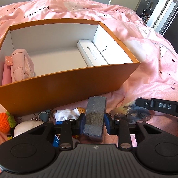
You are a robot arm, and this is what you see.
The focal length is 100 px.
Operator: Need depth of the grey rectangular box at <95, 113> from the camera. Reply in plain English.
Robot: From the viewpoint of this photo, the grey rectangular box at <95, 113> is 15.0cm away.
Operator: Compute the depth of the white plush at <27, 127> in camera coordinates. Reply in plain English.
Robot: Seen from the camera, the white plush at <27, 127> lies at a depth of 14.0cm.
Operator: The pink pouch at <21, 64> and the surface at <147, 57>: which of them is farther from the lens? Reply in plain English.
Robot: Of the pair the pink pouch at <21, 64> and the surface at <147, 57>, the one farther out is the surface at <147, 57>.
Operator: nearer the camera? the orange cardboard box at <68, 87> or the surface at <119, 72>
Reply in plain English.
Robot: Between the surface at <119, 72> and the orange cardboard box at <68, 87>, the nearer to the camera turns out to be the orange cardboard box at <68, 87>.
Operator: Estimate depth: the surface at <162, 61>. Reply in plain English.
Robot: The image puts the surface at <162, 61> at a depth of 29.7cm.
